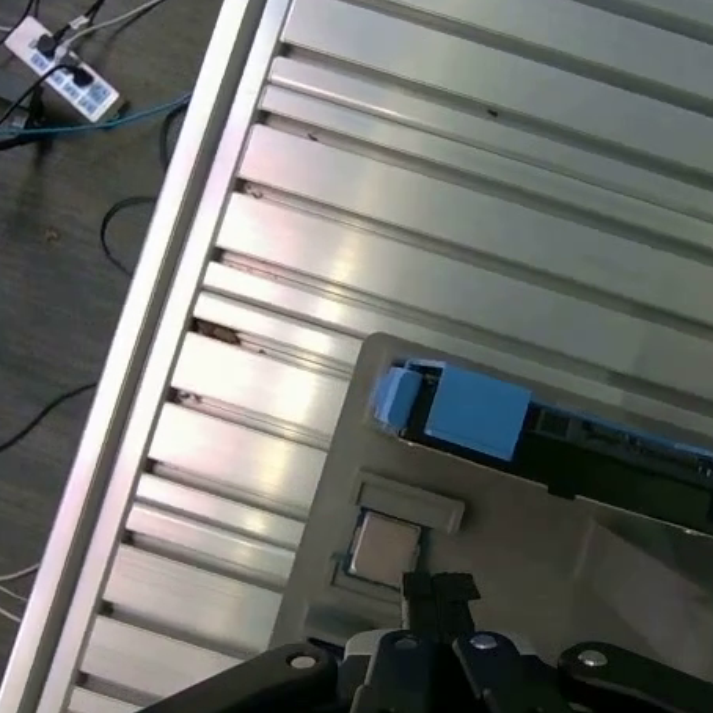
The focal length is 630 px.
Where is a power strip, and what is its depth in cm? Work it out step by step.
Position in the image: (95, 99)
Edge pixels: (16, 30), (113, 115)
Apparent size = sqrt((113 - 16)^2 + (115 - 30)^2) = 129 px
Actual size ≈ 24.5 cm
Depth = focal length * actual size / apparent size = 630 * 24.5 / 129 = 119.7 cm
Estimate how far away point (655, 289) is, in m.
0.340
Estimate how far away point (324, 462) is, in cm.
33.5
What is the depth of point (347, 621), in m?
0.319
